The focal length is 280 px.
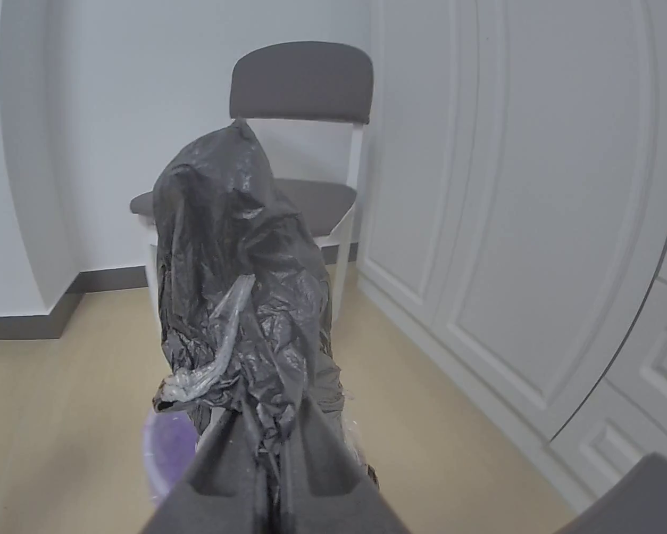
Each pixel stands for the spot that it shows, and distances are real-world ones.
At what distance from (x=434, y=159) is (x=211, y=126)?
69.0cm

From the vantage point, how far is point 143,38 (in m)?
0.546

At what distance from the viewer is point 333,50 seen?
55.3 centimetres

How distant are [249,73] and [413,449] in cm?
96.4

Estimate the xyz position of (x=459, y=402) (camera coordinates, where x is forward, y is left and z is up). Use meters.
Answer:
(0.642, -0.322, -0.330)

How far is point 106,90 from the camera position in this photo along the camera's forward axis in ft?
1.834

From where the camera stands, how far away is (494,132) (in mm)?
489

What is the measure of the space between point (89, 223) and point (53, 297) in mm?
289

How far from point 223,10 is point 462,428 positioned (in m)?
1.347

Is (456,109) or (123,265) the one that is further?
(123,265)

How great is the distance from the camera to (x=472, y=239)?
595 millimetres

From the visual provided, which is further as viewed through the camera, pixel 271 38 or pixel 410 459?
pixel 271 38

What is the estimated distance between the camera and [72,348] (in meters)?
0.545

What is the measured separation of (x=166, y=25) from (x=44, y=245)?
799 mm

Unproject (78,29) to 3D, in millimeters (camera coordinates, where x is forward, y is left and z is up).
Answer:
(420, 738, 745)

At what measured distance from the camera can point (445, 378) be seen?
2.338ft

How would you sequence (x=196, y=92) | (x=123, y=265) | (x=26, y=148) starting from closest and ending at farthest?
(x=26, y=148)
(x=196, y=92)
(x=123, y=265)

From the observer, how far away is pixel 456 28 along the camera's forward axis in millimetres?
476

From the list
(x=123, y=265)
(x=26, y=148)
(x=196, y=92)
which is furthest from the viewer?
(x=123, y=265)

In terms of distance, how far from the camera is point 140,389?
1.690 feet

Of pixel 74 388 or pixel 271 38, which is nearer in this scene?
pixel 74 388

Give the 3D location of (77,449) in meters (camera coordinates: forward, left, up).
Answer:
(0.337, 0.478, -0.385)

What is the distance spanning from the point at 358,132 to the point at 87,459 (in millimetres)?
930
